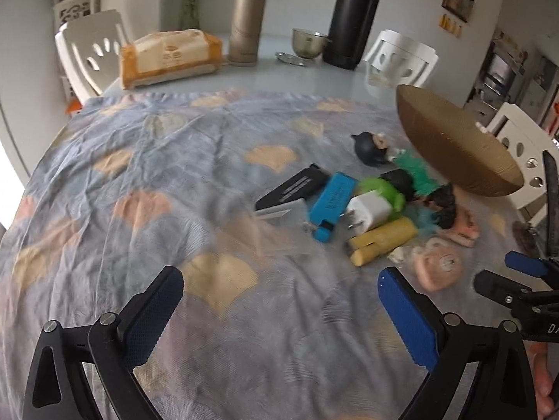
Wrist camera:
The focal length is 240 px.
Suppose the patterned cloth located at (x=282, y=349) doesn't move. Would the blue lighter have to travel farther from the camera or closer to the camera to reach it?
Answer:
closer
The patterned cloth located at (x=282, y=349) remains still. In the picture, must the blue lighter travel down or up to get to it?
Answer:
down
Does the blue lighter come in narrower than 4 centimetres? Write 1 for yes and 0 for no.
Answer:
1
